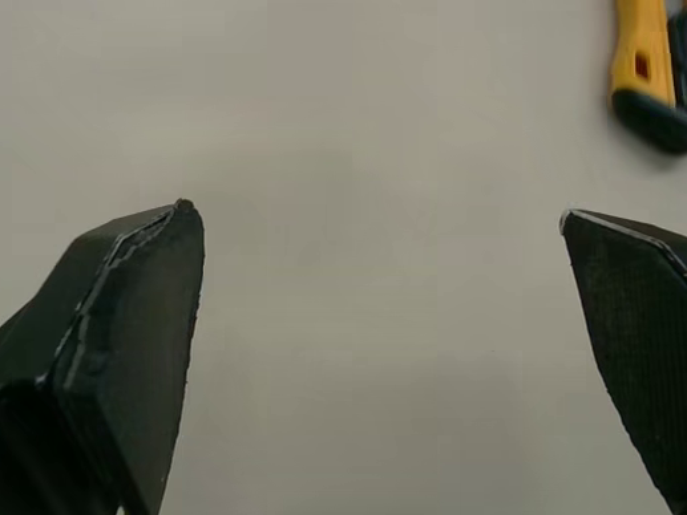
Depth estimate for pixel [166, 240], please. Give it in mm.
Estimated at 79 mm.
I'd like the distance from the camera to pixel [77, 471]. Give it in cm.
Pixel [77, 471] sits about 6.0 cm away.
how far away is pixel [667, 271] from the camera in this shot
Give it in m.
It's roughly 0.067 m from the lens.
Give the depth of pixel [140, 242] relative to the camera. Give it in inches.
Estimated at 2.8 in.
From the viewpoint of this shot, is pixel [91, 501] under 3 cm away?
Nope.
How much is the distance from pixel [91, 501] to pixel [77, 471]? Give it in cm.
They're about 0.6 cm apart.
